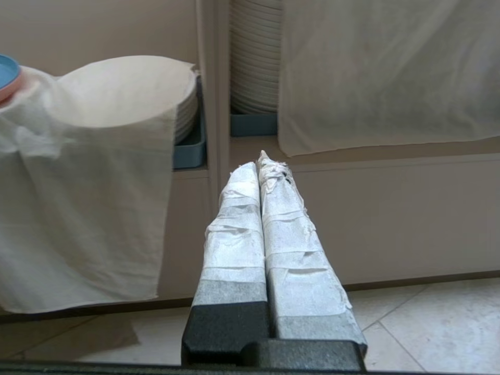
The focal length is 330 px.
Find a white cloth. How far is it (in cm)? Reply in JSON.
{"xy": [33, 183], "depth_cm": 49.4}
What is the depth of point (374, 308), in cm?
77.7
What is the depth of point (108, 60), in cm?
63.0
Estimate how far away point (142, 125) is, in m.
0.472
